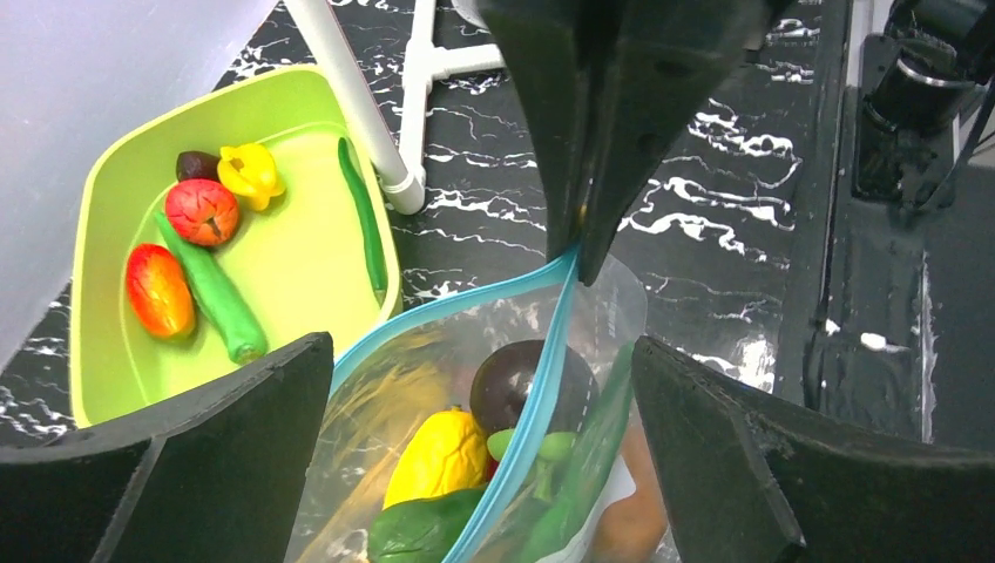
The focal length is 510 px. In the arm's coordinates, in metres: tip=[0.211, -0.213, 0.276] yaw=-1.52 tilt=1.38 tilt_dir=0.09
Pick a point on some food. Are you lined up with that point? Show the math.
Food: at (160, 298)
Spot straight below the gripper: (547, 477)
Offset right in the image ≈ -0.339 m
Offset up in the image ≈ 0.152 m
Image right, in the arm's axes = (cos(yaw), sin(yaw)) = (cos(-1.52), sin(-1.52)) = (0.051, -0.999)
Image up, in the arm's axes = (-sin(yaw), cos(yaw)) = (0.999, 0.051)
Move = offset right × image right + offset up × image up = -0.339 × (0.051, -0.999) + 0.152 × (0.999, 0.051) = (0.135, 0.346) m
New position = tip + move = (0.211, -0.213) + (0.135, 0.346) = (0.346, 0.133) m
Distance to move = √(0.135² + 0.346²) = 0.371 m
Lined up (within 0.02 m)? 0.371 ≥ 0.02, so no
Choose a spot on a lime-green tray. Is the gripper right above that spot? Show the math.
Lime-green tray: at (291, 260)
Spot straight below the gripper: (547, 477)
Offset right in the image ≈ -0.244 m
Offset up in the image ≈ 0.210 m
Image right, in the arm's axes = (cos(yaw), sin(yaw)) = (cos(-1.52), sin(-1.52)) = (0.051, -0.999)
Image up, in the arm's axes = (-sin(yaw), cos(yaw)) = (0.999, 0.051)
Move = offset right × image right + offset up × image up = -0.244 × (0.051, -0.999) + 0.210 × (0.999, 0.051) = (0.197, 0.254) m
New position = tip + move = (0.211, -0.213) + (0.197, 0.254) = (0.408, 0.041) m
Distance to move = √(0.197² + 0.254²) = 0.321 m
Lined up (within 0.02 m)? 0.321 ≥ 0.02, so no
